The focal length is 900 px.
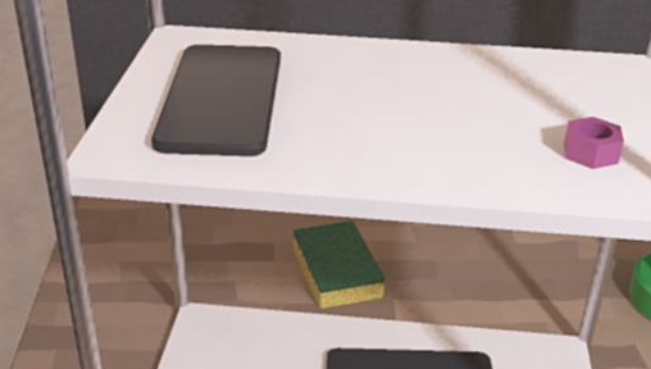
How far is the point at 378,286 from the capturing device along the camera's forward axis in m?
0.893

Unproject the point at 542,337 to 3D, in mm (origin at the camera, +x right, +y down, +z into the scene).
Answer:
(203, 143, 841)

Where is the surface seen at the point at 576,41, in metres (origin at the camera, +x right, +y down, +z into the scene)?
(0.311, -0.177, 1.123)

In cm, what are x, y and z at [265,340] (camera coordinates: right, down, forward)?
(-5.5, 14.4, 83.0)

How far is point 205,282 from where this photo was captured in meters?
0.919

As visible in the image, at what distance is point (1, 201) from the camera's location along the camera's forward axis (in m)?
2.304

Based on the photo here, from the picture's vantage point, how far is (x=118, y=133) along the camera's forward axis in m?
0.571

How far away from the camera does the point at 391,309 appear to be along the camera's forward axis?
89.0 centimetres

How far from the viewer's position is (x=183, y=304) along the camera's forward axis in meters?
0.866

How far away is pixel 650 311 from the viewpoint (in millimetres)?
877

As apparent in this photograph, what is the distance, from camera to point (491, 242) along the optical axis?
987mm

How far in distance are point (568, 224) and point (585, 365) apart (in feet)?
1.138

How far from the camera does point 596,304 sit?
2.663 ft
